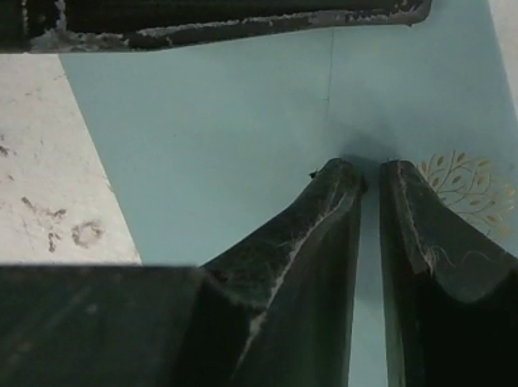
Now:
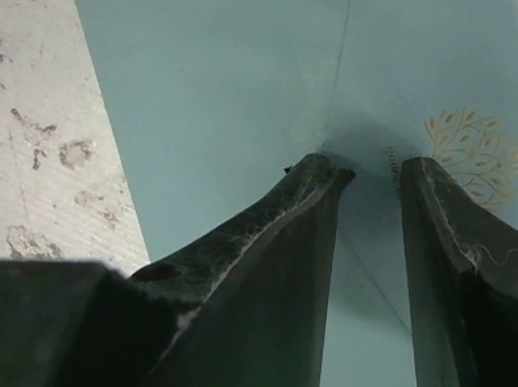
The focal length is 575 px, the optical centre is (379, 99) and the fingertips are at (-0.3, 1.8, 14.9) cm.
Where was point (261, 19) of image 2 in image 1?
[248, 89]
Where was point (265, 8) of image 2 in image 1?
[251, 78]
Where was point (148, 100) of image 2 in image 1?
[149, 177]
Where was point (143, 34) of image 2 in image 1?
[136, 116]
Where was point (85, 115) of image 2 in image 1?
[91, 197]
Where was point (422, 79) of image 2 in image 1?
[411, 129]
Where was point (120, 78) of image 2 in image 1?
[121, 158]
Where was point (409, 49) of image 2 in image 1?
[394, 101]
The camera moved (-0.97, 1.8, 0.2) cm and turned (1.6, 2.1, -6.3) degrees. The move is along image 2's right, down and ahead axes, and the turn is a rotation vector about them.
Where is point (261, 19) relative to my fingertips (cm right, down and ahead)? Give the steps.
Match in image 1: (248, 89)
Lens distortion: small
With the camera's turn undone = (248, 89) rotated by (-1.6, -2.1, 6.3) degrees = (227, 89)
Parallax in y = 89 - 19 = 70 px
Pixels from centre = 89 - 99 = -10 px
Depth = (focal length * move down - pixels from centre * move ahead) / parallax = (575 * 1.8 - (-10) * 0.2) / 70 = (1035 - (-2)) / 70 = 1037 / 70 = 14.8 cm
Right of the camera = (x - centre x) * depth / focal length = (261 - 379) * 14.8 / 575 = -3.0 cm
Down from the camera = (y - centre y) * depth / focal length = (19 - 99) * 14.8 / 575 = -2.1 cm
From the fingertips = (right, down, depth) - fingertips = (-3.0, -2.1, 14.8) - (-0.3, 1.8, 14.9) = (-2.7, -3.9, -0.1) cm
Is that point where the fingertips would close? no
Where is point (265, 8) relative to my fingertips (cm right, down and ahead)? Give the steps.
Match in image 1: (251, 78)
Lens distortion: small
With the camera's turn undone = (251, 78) rotated by (-1.6, -2.1, 6.3) degrees = (231, 79)
Parallax in y = 79 - 8 = 71 px
Pixels from centre = 79 - 99 = -20 px
Depth = (focal length * move down - pixels from centre * move ahead) / parallax = (575 * 1.8 - (-20) * 0.2) / 71 = (1035 - (-4)) / 71 = 1039 / 71 = 14.6 cm
Right of the camera = (x - centre x) * depth / focal length = (265 - 379) * 14.6 / 575 = -2.9 cm
Down from the camera = (y - centre y) * depth / focal length = (8 - 99) * 14.6 / 575 = -2.3 cm
From the fingertips = (right, down, depth) - fingertips = (-2.9, -2.3, 14.6) - (-0.3, 1.8, 14.9) = (-2.6, -4.1, -0.3) cm
Is that point where the fingertips would close? no
